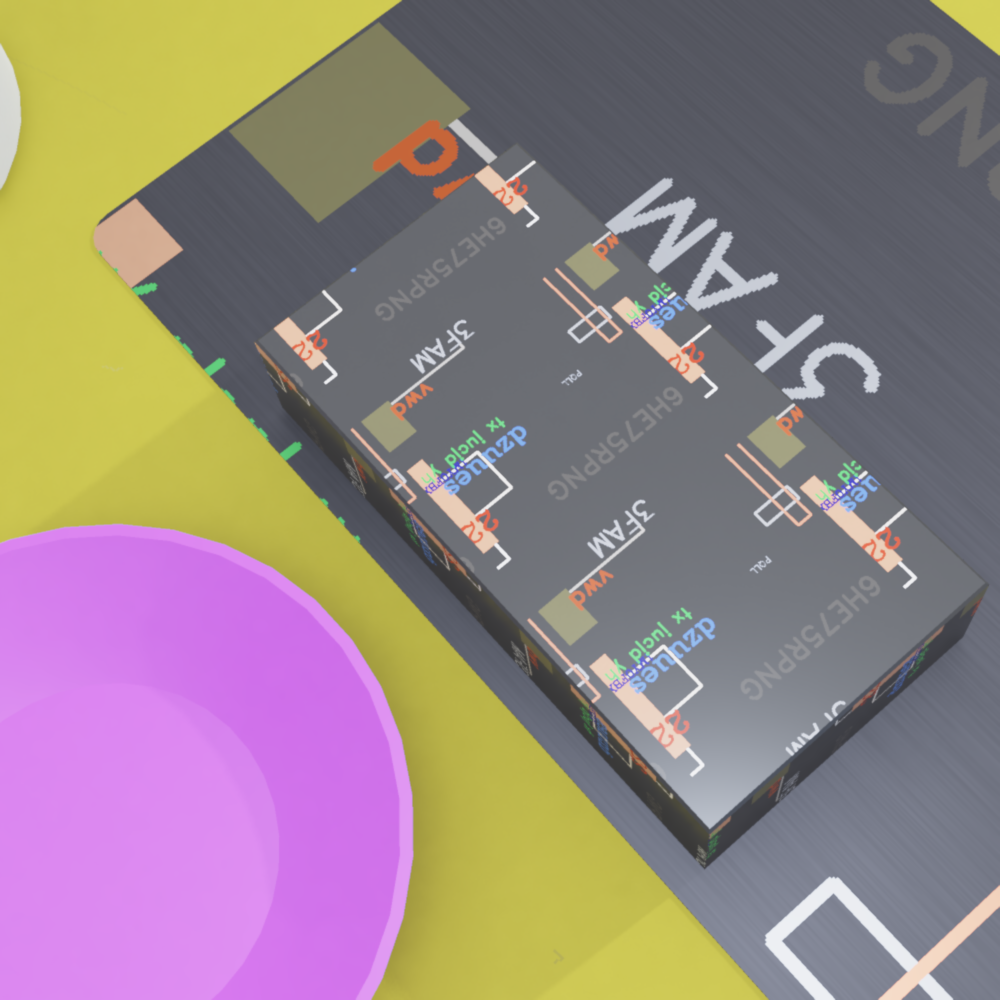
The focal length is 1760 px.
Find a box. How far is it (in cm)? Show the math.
Location: (620, 498)
Opposite edges: (396, 234), (853, 734)
Span in the image = √((853 - 396)² + (734 - 234)²) = 677 px
Actual span ≈ 16.9 cm
Depth = focal length · actual span / span in the image = 1760 · 16.9 / 677 = 43.9 cm
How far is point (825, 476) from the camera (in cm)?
41.6
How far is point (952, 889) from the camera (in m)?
0.413
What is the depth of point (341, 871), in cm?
41.3
